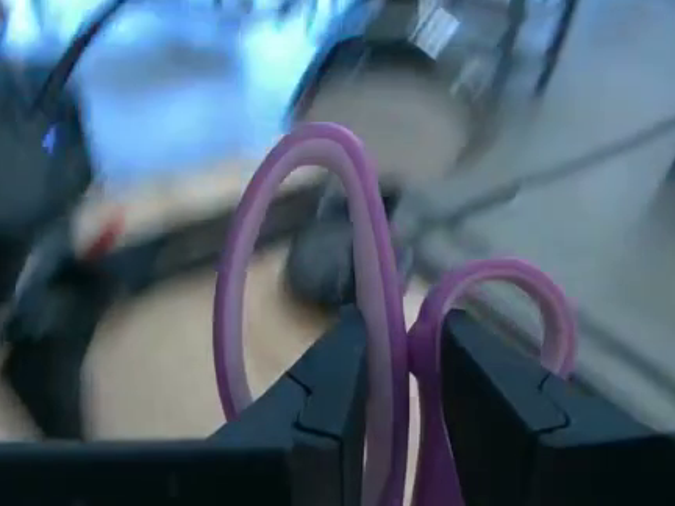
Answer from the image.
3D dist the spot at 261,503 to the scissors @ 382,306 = 6.2 centimeters
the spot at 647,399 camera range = 154.7 centimeters
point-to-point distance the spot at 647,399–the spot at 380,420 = 180.4 centimeters
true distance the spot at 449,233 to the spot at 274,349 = 176.1 centimeters
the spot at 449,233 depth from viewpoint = 212.7 centimeters
